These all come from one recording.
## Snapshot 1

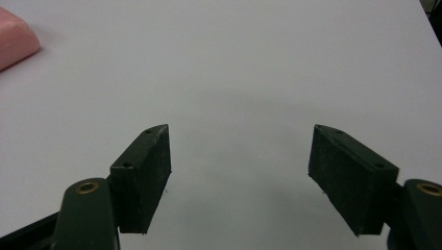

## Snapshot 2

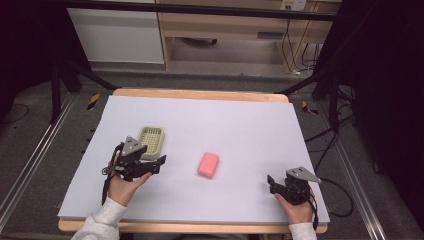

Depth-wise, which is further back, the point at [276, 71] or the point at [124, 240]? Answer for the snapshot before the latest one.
Between the point at [276, 71] and the point at [124, 240], the greater distance from the camera belongs to the point at [276, 71].
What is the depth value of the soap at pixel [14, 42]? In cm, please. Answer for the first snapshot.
Relative to the camera, the soap at pixel [14, 42] sits at a depth of 17.5 centimetres.
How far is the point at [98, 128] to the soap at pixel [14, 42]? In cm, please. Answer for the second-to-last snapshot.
The actual distance between the point at [98, 128] and the soap at pixel [14, 42] is close to 10.8 centimetres.
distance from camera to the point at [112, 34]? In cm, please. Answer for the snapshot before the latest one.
The scene depth at the point at [112, 34] is 20.9 centimetres.
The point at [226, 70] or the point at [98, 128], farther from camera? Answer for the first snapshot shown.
As for the point at [226, 70] and the point at [98, 128], the farther away is the point at [226, 70].
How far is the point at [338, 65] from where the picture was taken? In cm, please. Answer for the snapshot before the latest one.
The scene depth at the point at [338, 65] is 18.2 centimetres.
